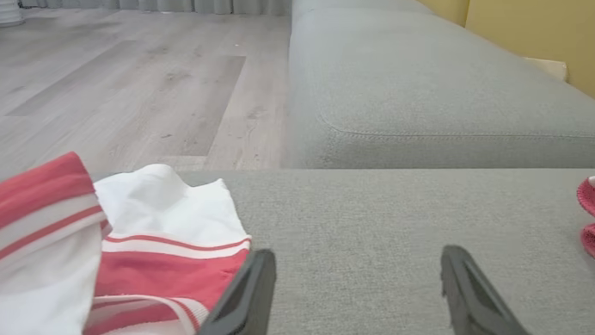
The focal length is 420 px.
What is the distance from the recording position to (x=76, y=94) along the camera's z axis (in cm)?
182.4

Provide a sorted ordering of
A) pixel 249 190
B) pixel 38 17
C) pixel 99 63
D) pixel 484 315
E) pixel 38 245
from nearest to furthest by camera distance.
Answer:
pixel 484 315
pixel 38 245
pixel 249 190
pixel 99 63
pixel 38 17

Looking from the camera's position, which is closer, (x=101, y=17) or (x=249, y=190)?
(x=249, y=190)

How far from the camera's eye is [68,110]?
5.465ft

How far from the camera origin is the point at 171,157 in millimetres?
1321

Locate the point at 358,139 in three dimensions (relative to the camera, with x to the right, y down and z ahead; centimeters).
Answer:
(8.8, -3.9, 60.8)

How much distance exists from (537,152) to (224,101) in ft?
4.44

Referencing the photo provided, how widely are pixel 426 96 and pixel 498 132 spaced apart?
128mm

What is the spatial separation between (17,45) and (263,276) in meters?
2.99

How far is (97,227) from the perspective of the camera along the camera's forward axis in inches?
8.98

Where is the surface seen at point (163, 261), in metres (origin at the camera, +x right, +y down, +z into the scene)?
(-0.080, 0.057, 0.261)

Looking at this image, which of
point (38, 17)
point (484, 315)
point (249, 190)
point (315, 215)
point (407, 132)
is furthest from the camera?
point (38, 17)

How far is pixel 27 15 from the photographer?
3.48 metres

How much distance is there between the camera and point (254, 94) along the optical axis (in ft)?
6.11

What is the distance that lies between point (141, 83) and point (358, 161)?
159.5cm

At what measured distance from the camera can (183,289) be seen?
242mm

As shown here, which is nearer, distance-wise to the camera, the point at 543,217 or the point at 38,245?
the point at 38,245

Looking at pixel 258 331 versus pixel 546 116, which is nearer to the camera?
pixel 258 331

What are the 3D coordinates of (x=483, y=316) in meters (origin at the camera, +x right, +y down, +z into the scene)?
(0.036, 0.028, 0.074)

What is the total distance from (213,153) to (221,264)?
1.11 m

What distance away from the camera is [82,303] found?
190 millimetres

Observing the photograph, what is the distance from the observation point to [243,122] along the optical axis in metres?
1.57

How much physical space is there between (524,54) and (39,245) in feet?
4.00
